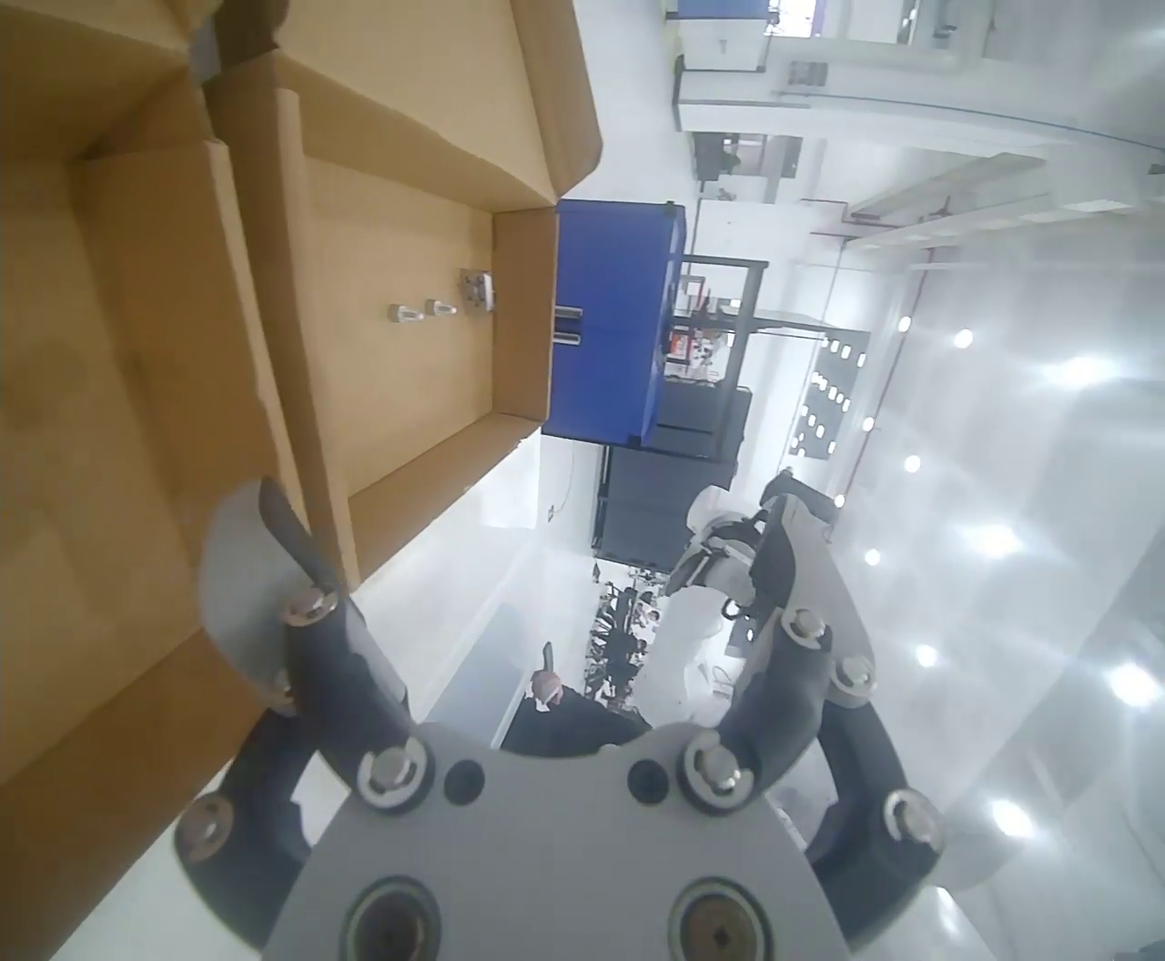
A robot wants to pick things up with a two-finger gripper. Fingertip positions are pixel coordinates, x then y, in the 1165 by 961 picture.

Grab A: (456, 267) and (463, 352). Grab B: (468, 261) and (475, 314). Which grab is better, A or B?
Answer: B

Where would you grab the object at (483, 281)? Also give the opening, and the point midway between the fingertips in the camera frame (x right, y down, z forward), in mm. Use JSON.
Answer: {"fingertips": [[466, 242], [472, 333]], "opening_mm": 77, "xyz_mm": [-86, -171, 389]}

